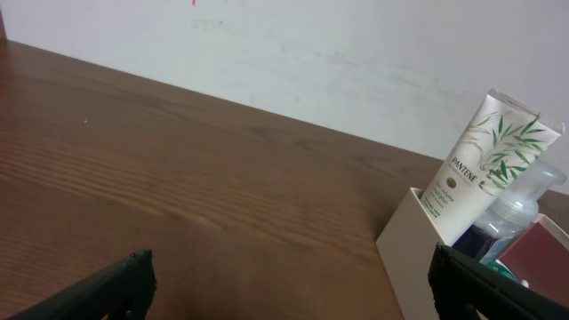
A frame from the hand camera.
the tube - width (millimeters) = 56
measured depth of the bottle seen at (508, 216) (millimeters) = 277
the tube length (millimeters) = 121
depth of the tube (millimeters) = 232
